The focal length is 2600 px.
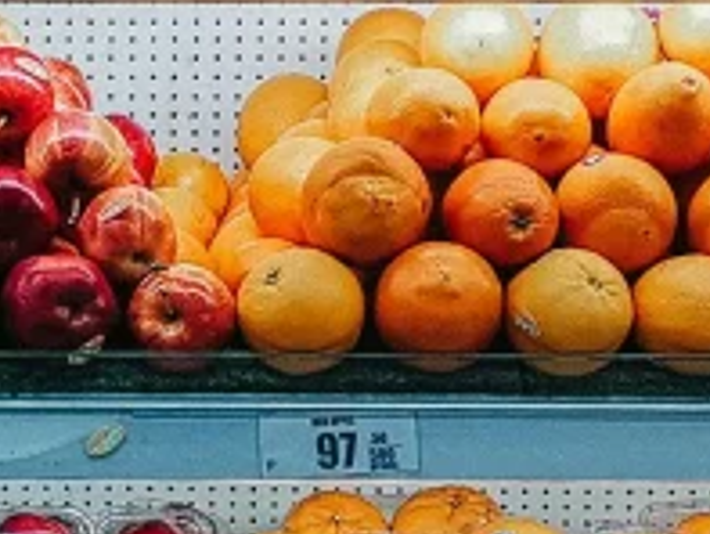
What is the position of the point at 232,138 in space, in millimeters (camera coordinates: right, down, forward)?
(-125, -131, 2690)

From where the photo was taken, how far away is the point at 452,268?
215cm

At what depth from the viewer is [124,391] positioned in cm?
212

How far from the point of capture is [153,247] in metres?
2.14

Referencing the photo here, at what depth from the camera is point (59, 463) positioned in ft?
6.75

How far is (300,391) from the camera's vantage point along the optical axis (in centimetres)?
215

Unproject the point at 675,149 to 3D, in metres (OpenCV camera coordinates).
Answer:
(0.26, -0.10, 2.23)

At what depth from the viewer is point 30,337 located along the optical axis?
211cm

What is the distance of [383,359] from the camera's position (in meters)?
2.19

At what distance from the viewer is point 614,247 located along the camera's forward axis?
7.23ft

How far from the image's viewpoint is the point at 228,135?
2691 mm
